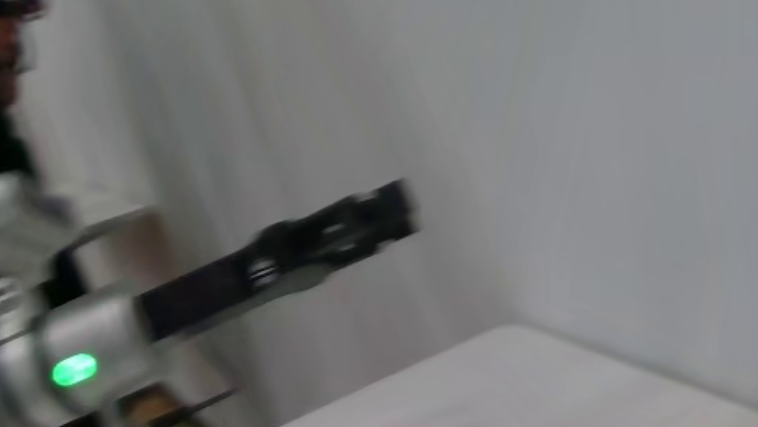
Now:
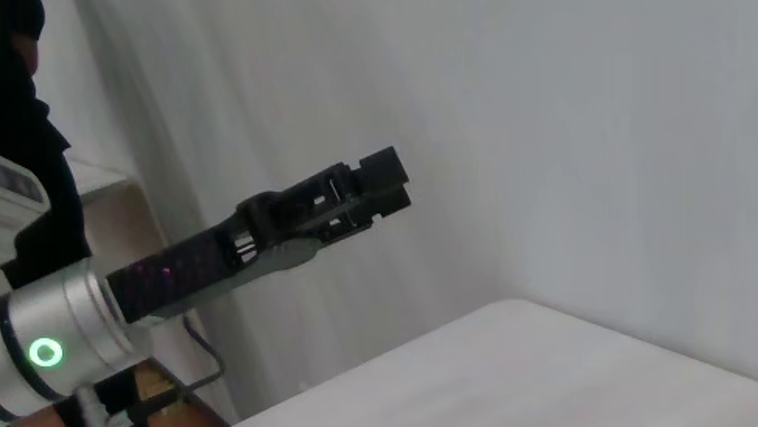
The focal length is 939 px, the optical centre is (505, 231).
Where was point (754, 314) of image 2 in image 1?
[738, 340]
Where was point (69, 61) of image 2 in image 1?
[93, 89]
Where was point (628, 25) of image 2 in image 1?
[616, 64]
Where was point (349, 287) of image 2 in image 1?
[358, 311]
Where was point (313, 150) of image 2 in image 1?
[325, 178]
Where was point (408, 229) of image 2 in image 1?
[416, 253]
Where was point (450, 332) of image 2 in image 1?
[452, 356]
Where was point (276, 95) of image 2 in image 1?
[289, 125]
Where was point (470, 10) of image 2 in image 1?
[471, 47]
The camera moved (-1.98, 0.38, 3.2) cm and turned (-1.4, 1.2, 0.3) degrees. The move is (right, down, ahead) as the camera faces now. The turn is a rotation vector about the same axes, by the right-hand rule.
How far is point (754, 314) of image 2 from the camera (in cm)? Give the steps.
Match in image 1: (738, 340)
Lens distortion: small
Without the rotation = (738, 340) rotated by (1.4, -1.2, -0.3) degrees = (717, 315)
Shift in x = 717 − 754 = -37 px
Pixels from centre = 717 − 505 = 212 px
Depth = (focal length × move right − pixels from centre × move ahead) / shift = (939 × (-1.98) − 212 × 3.2) / (-37) = (-1859.22 − 678.4) / (-37) = -2537.62 / (-37) = 68.6 cm
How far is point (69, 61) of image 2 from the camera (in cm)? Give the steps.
Match in image 1: (93, 89)
Lens distortion: small
Without the rotation = (93, 89) rotated by (1.4, -1.2, -0.3) degrees = (67, 66)
Shift in y = 66 − 61 = 5 px, too small to triangulate
Estimated depth ≈ 202.9 cm
